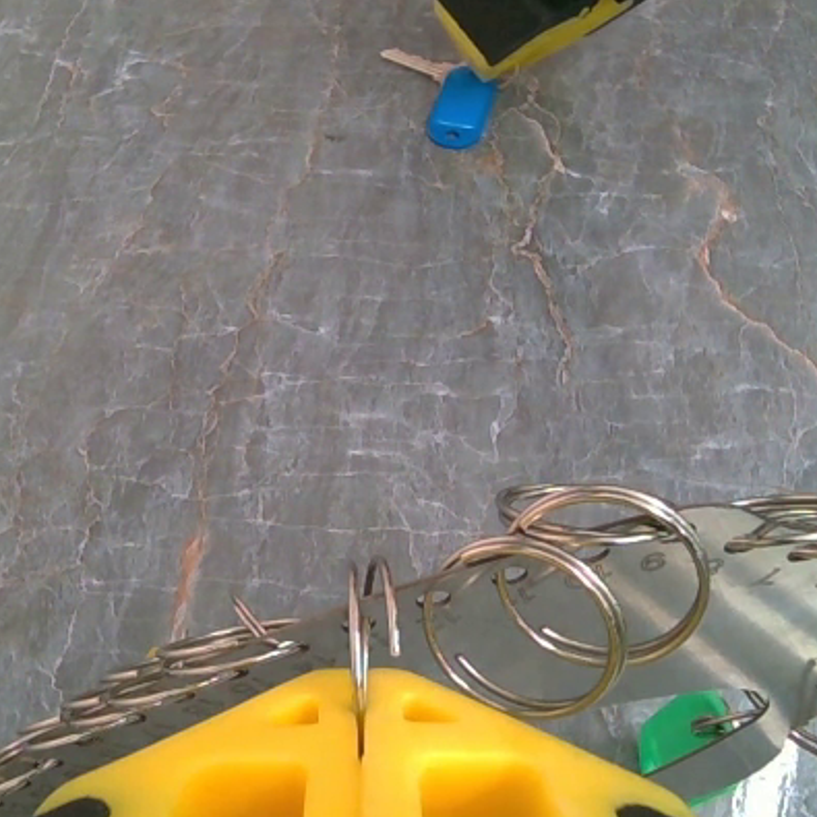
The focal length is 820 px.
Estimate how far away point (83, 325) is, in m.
0.280
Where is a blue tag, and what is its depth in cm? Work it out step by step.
Pixel: (464, 108)
Opposite edges: (438, 100), (488, 120)
Apparent size = √((488 − 438)² + (120 − 100)²) = 54 px
Actual size ≈ 2.1 cm
Depth = focal length × actual size ÷ apparent size = 820 × 2.1 ÷ 54 = 31.9 cm
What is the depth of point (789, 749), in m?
0.206
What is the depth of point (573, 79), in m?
0.349
